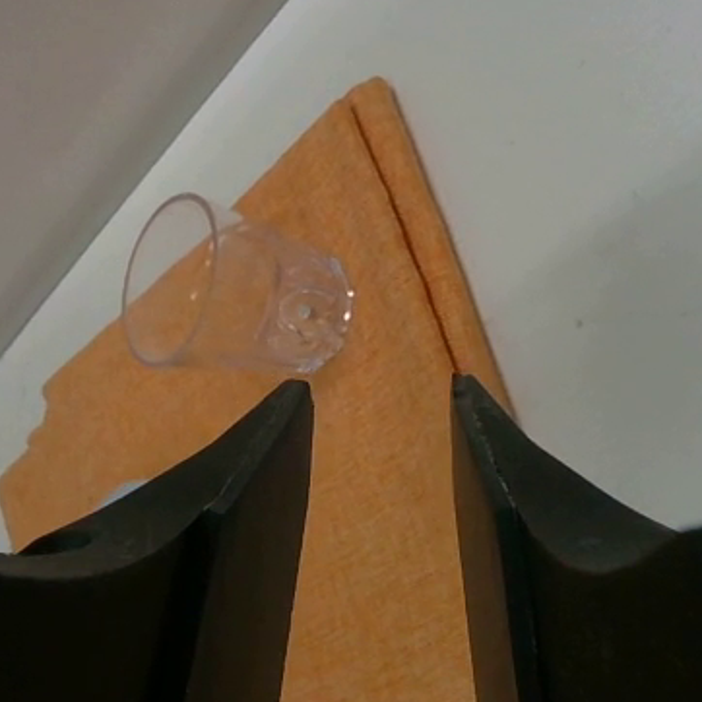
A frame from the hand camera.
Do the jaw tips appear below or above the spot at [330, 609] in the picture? above
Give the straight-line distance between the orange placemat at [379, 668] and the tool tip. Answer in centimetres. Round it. 23
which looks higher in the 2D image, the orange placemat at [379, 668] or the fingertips the fingertips
